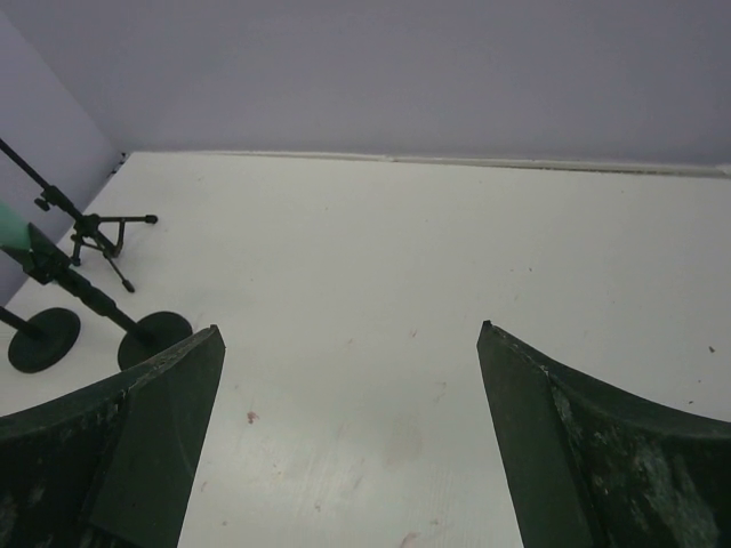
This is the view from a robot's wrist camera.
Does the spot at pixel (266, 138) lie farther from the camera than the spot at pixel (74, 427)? Yes.
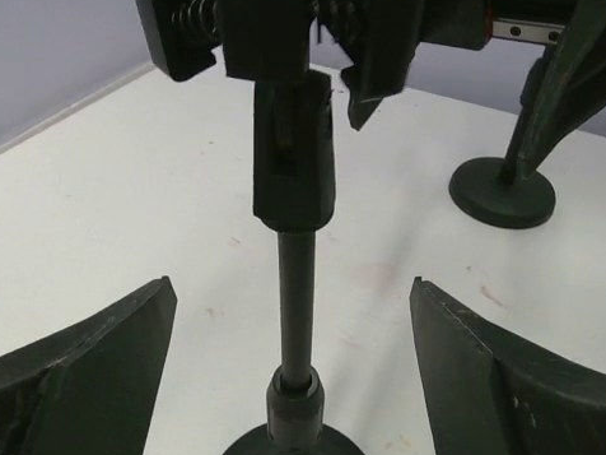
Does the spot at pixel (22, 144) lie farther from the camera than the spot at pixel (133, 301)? Yes.
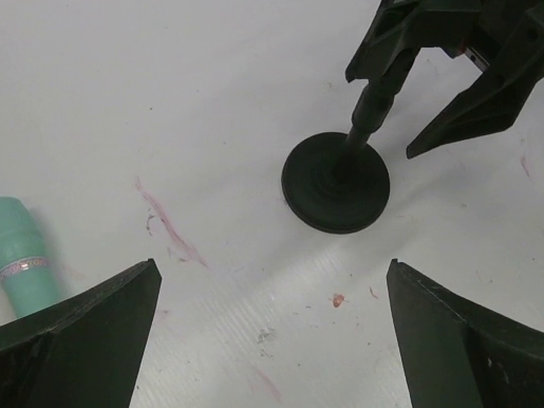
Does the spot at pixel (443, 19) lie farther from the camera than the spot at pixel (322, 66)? No.
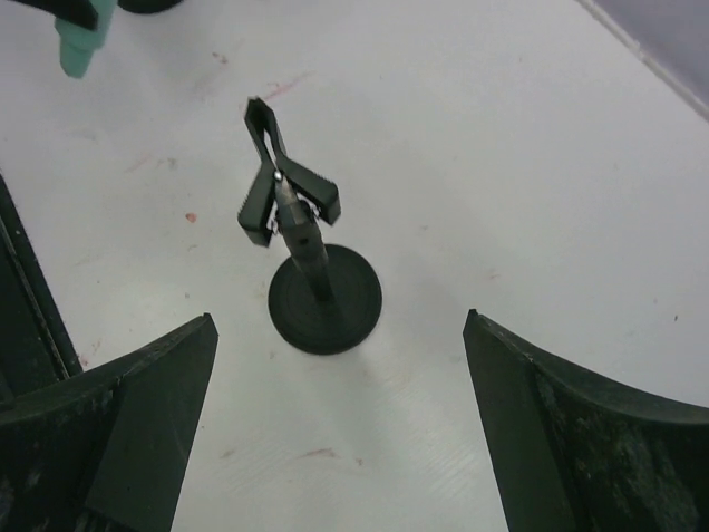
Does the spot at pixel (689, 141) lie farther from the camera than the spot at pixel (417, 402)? Yes.
